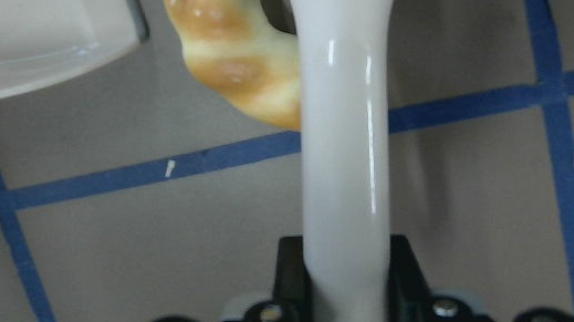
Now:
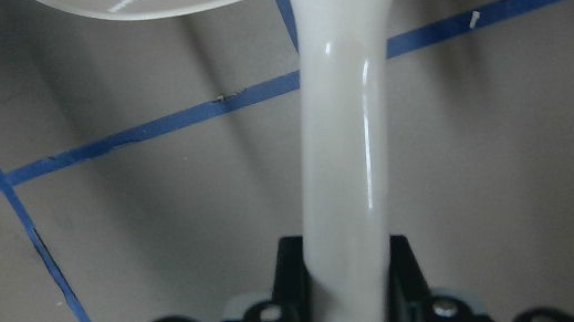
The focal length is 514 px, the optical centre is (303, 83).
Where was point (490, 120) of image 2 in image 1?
hidden
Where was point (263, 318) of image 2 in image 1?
on the gripper
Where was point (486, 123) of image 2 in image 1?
hidden
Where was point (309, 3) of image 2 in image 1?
moved
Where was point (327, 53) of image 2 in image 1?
moved
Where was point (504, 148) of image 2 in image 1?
hidden
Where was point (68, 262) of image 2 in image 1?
out of view
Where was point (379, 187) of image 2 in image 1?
moved
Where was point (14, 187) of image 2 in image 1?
out of view
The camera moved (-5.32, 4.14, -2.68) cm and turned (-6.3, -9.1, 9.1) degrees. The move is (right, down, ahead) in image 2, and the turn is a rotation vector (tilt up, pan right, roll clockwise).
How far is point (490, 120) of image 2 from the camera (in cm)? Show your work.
Same point in image 1: hidden, so can't triangulate
Depth by eye: about 25.4 cm
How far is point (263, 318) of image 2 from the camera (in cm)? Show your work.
Same point in image 1: it moves with the camera, so can't triangulate
Depth by eye: about 11.1 cm
